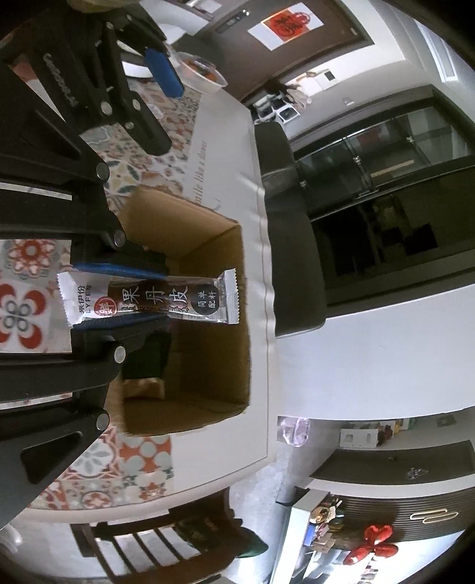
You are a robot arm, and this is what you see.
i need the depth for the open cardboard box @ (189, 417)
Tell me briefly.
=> Approximately 21.1 cm.
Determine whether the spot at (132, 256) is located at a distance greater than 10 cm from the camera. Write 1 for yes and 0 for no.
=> 0
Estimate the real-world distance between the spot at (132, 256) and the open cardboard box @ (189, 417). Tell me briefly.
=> About 19.0 cm.
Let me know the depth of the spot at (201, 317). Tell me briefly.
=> 12.6 cm from the camera.
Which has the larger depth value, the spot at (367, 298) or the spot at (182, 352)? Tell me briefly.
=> the spot at (367, 298)
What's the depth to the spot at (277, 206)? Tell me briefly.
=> Roughly 174.7 cm from the viewpoint.
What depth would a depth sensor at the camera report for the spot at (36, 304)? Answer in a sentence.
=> The camera is 21.8 cm from the spot at (36, 304).
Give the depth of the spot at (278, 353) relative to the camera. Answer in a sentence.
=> Its depth is about 138.5 cm.
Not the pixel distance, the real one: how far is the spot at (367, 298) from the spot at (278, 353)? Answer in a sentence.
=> They're about 65.2 cm apart.
